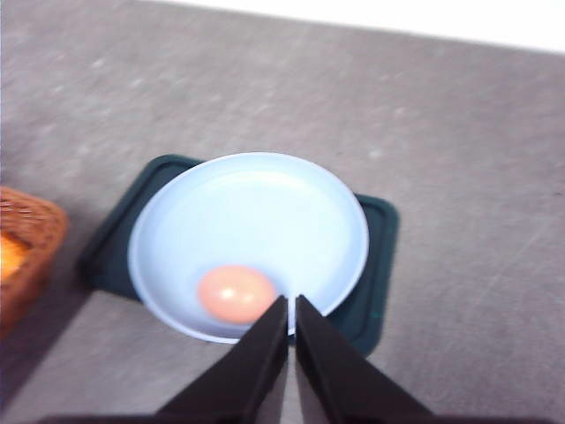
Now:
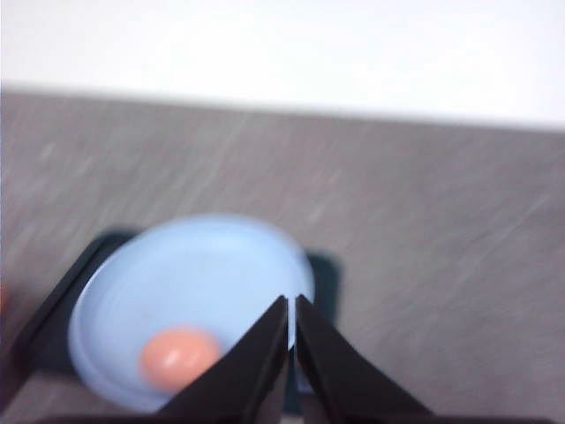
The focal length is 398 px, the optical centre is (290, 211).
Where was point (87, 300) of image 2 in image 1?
[144, 229]
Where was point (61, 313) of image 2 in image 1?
[119, 236]
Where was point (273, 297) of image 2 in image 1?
[326, 241]
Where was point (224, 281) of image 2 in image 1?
[277, 219]
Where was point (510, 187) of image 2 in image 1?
out of view
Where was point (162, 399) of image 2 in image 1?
[216, 333]
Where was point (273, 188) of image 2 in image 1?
[331, 119]
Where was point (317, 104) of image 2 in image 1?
[387, 19]
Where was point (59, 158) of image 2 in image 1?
[111, 71]
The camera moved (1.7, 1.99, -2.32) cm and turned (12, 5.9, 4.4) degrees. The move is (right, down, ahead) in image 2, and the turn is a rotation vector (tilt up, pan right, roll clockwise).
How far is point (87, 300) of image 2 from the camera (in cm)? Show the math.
Same point in image 1: (144, 229)
Lens distortion: small
Without the rotation = (144, 229) rotated by (-12, -5.9, -4.4) degrees = (94, 331)
Disparity in y = 331 − 300 = 31 px
Pixels from centre = 331 − 211 = 120 px
Depth = (focal length × move down − pixels from centre × move ahead) / disparity = (398 × 1.99 − 120 × (-2.32)) / 31 = (792.02 − (-278.4)) / 31 = 1070.42 / 31 = 34.5 cm
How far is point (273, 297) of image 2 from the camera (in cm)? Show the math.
Same point in image 1: (326, 241)
Lens distortion: small
Without the rotation = (326, 241) rotated by (-12, -5.9, -4.4) degrees = (291, 326)
Disparity in y = 326 − 297 = 29 px
Pixels from centre = 326 − 211 = 115 px
Depth = (focal length × move down − pixels from centre × move ahead) / disparity = (398 × 1.99 − 115 × (-2.32)) / 29 = (792.02 − (-266.8)) / 29 = 1058.82 / 29 = 36.5 cm
